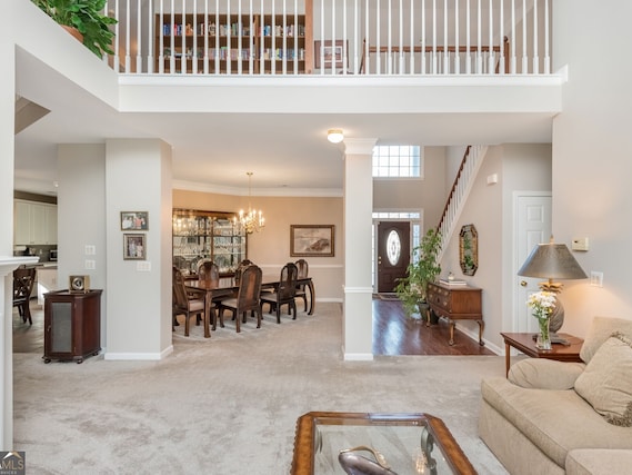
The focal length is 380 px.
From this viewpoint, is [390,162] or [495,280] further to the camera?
[390,162]

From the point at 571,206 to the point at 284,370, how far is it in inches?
119

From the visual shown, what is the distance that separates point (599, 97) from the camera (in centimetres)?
293

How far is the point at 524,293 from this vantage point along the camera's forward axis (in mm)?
4501

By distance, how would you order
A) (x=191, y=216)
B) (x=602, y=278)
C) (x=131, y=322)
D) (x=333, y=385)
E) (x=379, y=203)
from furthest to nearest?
(x=379, y=203)
(x=191, y=216)
(x=131, y=322)
(x=333, y=385)
(x=602, y=278)

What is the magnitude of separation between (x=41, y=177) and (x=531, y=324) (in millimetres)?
8129

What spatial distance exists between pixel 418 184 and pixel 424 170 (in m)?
0.35

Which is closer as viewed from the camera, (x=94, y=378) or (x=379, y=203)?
(x=94, y=378)

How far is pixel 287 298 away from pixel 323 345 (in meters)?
1.71

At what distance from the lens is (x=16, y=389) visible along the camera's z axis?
11.0ft

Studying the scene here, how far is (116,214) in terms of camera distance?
4269mm

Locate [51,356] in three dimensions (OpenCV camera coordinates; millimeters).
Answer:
(-2852, 1282, 4087)

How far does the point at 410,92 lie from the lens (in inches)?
135

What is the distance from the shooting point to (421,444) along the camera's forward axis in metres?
1.91

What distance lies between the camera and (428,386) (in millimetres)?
3519

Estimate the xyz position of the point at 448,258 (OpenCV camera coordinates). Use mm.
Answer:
(2177, 348, 6352)

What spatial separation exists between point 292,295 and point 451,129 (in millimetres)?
3826

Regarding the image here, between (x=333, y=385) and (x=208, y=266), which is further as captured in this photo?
(x=208, y=266)

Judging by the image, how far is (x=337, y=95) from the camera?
343 cm

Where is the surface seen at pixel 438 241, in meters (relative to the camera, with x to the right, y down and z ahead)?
(1.96, 0.07, 6.18)

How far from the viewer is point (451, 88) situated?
11.2ft

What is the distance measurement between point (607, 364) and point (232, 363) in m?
3.28

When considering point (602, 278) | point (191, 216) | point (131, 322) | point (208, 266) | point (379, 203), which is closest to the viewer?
point (602, 278)
